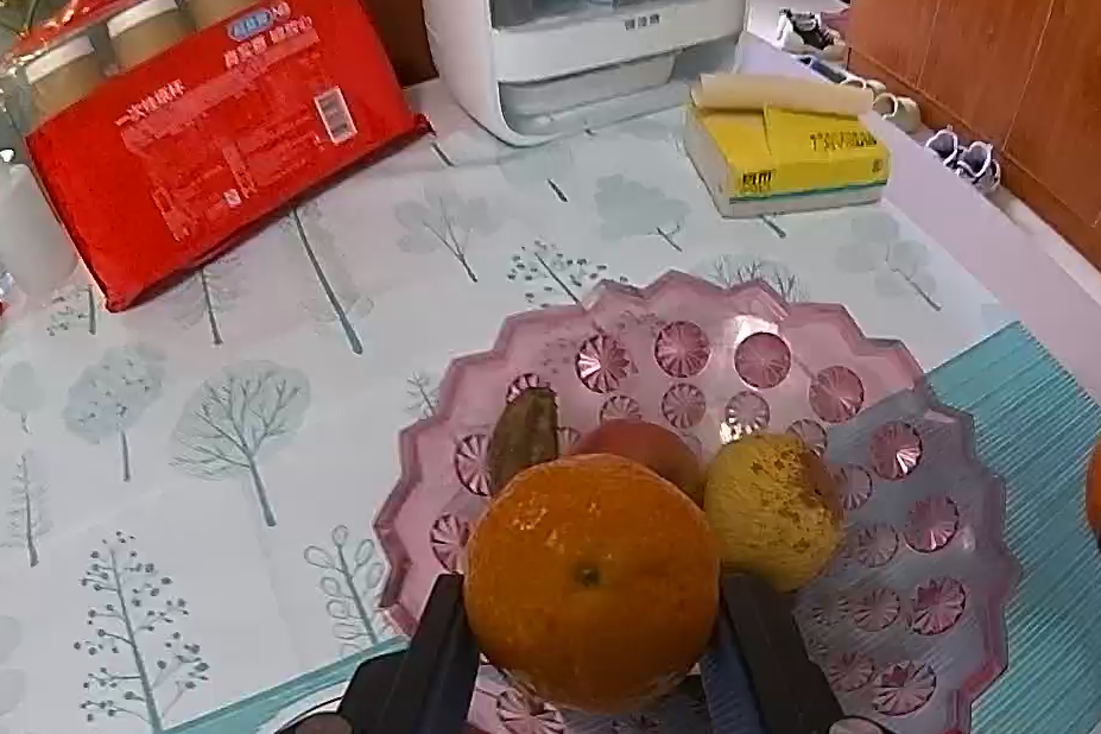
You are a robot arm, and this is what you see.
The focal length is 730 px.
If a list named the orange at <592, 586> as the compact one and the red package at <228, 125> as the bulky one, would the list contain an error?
No.
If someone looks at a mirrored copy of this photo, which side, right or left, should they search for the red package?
Right.
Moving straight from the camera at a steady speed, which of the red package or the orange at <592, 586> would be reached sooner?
The orange.
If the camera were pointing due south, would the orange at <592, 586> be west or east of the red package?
West.
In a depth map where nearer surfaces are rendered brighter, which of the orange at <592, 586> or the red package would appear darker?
The red package.
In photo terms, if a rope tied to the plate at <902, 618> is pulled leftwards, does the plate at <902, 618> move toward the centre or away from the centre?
Toward the centre.
